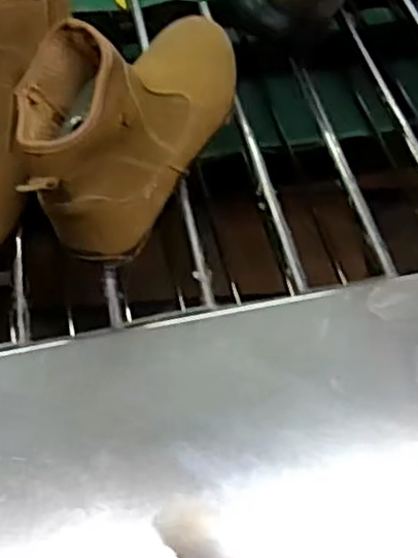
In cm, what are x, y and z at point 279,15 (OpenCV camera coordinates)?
(6.1, -22.8, 60.4)

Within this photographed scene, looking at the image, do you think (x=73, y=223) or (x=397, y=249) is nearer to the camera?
(x=73, y=223)

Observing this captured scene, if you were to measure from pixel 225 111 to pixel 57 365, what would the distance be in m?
0.264

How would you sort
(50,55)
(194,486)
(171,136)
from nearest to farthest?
(194,486) → (50,55) → (171,136)

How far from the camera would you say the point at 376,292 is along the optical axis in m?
0.508

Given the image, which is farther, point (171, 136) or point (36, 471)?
point (171, 136)

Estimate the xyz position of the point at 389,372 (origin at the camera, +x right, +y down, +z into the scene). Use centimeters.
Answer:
(11.9, 6.1, 47.9)

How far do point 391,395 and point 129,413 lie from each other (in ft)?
0.559

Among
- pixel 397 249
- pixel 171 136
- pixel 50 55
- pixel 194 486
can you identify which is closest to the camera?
pixel 194 486

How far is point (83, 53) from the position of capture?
493 millimetres

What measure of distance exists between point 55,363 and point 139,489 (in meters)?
0.102

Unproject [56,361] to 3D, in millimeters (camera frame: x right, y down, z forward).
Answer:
(-103, 56, 473)

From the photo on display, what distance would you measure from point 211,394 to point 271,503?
0.078m

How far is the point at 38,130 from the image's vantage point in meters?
0.472

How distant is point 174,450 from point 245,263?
20.37 inches

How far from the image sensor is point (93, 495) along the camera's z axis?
0.426m

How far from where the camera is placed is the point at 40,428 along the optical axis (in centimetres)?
44.9

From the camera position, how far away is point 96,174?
0.481 metres

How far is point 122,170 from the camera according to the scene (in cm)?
50.0

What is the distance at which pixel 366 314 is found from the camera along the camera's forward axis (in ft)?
1.637

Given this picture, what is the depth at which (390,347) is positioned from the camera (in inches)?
19.18

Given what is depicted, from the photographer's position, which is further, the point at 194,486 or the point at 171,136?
the point at 171,136

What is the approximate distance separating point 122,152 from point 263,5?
21.9cm
